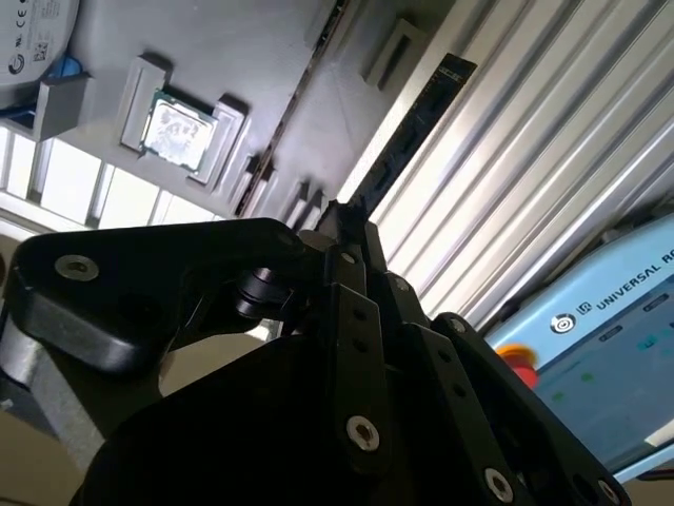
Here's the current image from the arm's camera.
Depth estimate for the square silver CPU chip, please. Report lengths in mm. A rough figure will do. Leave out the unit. 242
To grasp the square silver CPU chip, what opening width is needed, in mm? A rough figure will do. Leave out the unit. 36
